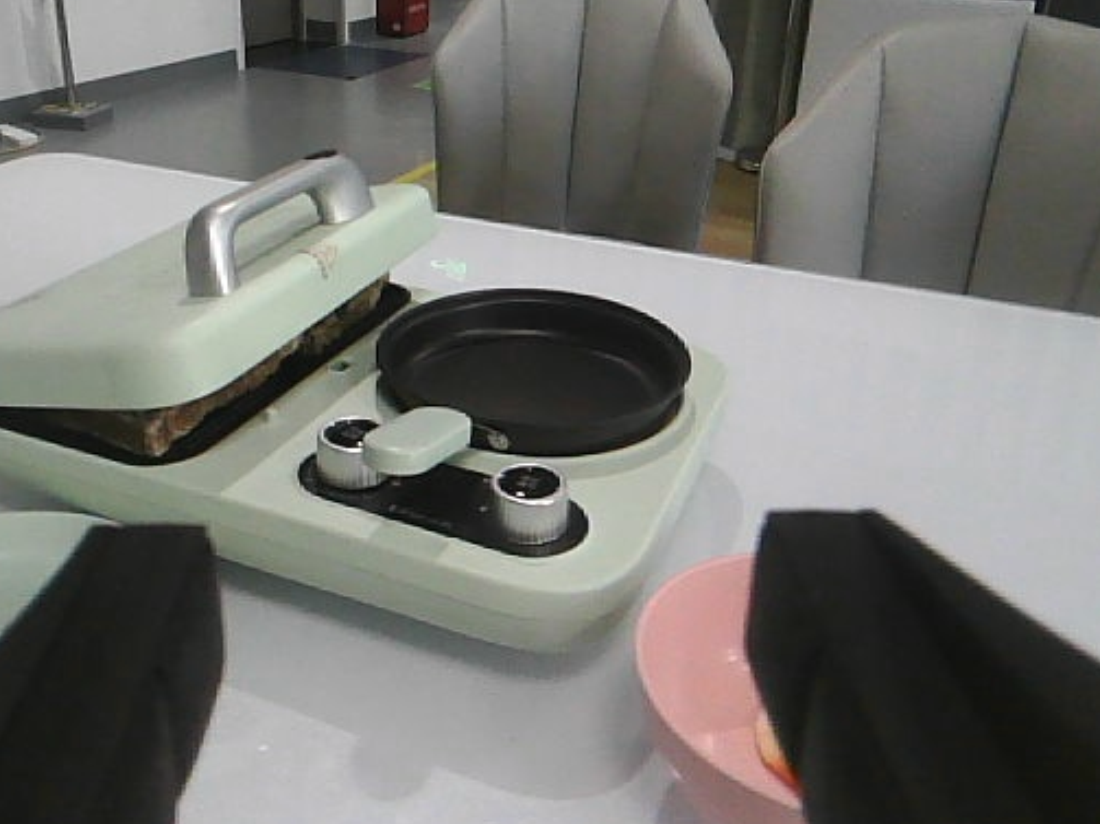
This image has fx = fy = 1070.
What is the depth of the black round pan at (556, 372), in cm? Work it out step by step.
Real size ≈ 15.7 cm
Opposite edges: (376, 354), (680, 388)
Size in pixels = √((680 - 376)² + (388 - 354)²) = 306 px
Depth = focal length · real size / size in pixels = 1070 · 15.7 / 306 = 54.9 cm
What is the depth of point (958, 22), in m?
1.268
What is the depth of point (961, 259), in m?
1.277
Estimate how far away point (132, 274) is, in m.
0.563
